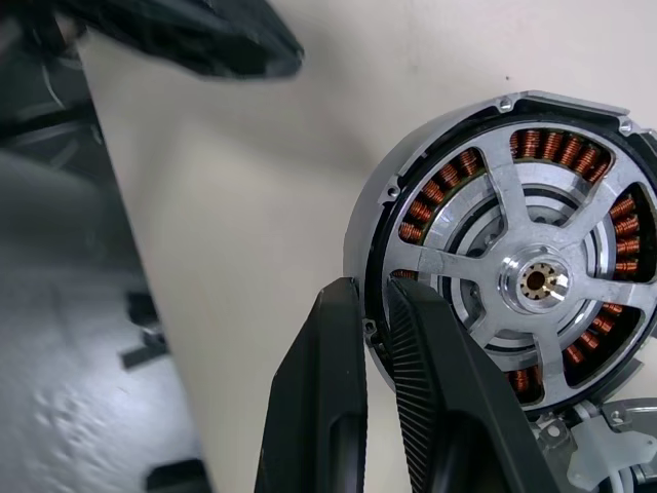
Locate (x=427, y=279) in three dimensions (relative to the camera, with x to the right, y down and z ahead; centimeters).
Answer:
(2.5, 0.8, 9.8)

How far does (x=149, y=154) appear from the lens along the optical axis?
6.67 inches

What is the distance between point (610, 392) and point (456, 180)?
67mm

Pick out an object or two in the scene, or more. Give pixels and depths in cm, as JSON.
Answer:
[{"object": "spoked rotor", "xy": [539, 280], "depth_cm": 9.3}, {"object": "motor housing", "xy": [431, 144], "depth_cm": 9.5}]

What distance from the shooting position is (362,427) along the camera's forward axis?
2.30 inches

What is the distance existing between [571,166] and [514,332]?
0.139ft

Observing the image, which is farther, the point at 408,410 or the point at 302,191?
the point at 302,191

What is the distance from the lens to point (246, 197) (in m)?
0.170

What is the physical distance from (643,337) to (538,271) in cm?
3.6

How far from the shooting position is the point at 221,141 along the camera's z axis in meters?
0.173

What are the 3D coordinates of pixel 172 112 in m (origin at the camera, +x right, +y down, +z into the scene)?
(-0.064, -0.058, 0.173)

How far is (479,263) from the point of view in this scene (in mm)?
93

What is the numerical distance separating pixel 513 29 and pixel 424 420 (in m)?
0.221

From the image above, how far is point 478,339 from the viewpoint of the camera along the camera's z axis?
9.8cm

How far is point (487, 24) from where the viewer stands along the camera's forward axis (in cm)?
21.0

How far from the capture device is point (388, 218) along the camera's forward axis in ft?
0.310

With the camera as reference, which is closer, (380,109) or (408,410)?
(408,410)
